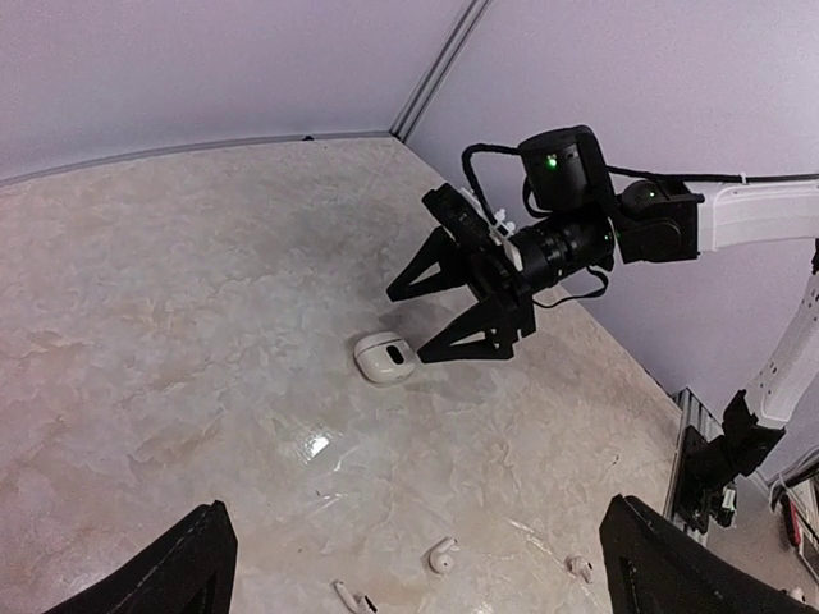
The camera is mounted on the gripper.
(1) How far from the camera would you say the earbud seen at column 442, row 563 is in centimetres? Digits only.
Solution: 29.2
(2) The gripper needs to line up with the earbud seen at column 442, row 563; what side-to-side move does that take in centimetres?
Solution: right: 2.2
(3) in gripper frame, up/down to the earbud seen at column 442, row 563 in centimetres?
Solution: down: 20.8
